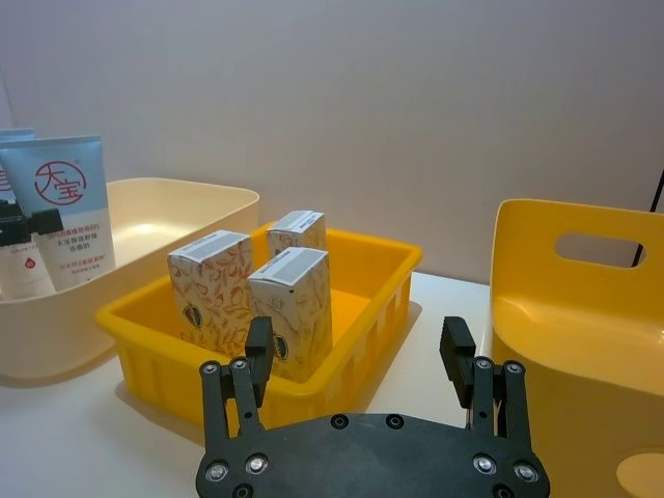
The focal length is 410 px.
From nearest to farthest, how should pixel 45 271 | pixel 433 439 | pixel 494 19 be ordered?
1. pixel 433 439
2. pixel 494 19
3. pixel 45 271

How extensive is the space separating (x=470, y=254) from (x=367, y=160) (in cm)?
17.0

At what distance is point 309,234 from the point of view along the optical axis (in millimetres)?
365

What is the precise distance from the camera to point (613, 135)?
0.40m

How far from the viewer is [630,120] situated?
38.8cm

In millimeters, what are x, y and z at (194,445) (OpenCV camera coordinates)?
(-94, 133, 274)

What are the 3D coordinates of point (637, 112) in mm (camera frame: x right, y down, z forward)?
(288, -130, 383)

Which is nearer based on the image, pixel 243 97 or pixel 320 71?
pixel 320 71

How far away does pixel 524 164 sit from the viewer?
17.19 inches

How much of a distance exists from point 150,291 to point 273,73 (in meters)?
0.32

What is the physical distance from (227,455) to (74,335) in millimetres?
269

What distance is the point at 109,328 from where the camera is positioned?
27.4 cm

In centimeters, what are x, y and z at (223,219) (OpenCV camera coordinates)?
(-12.5, -3.3, 46.4)

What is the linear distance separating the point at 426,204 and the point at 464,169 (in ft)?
0.20

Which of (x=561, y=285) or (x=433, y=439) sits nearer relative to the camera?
(x=433, y=439)

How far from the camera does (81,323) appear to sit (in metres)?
0.32

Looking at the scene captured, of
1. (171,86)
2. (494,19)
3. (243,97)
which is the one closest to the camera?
(494,19)

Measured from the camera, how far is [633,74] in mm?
374

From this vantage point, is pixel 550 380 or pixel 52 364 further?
pixel 52 364

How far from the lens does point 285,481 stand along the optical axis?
4.14 inches

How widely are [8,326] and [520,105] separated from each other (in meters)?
0.49

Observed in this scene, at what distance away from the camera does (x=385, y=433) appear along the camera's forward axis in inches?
4.60

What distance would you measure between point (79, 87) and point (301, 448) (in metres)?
0.74
